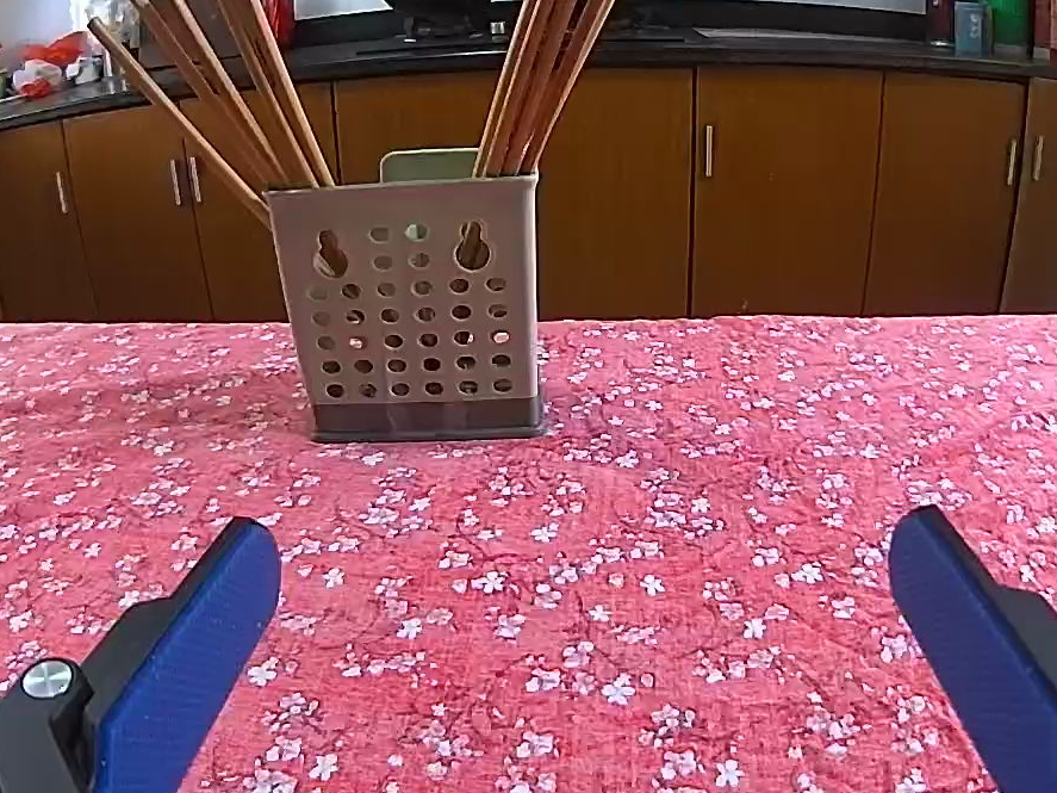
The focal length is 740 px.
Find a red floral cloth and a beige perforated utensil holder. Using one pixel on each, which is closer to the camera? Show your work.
Red floral cloth: pixel (590, 762), depth ≈ 20.8 cm
Beige perforated utensil holder: pixel (405, 283), depth ≈ 35.4 cm
Comparison: 20.8 < 35.4
Answer: red floral cloth
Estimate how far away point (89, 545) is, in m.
0.287
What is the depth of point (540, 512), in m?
0.333
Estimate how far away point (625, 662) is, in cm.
24.8
